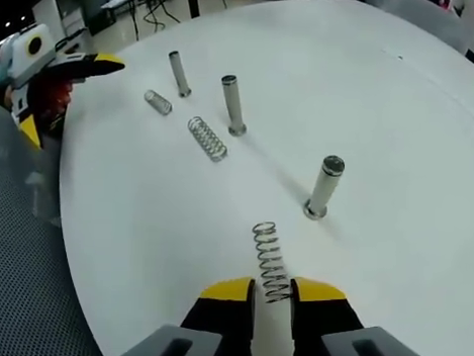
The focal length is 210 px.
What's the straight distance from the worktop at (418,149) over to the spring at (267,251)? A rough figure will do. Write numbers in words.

Nineteen centimetres

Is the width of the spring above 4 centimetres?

Nope

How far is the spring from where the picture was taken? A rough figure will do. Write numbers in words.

Fourteen centimetres

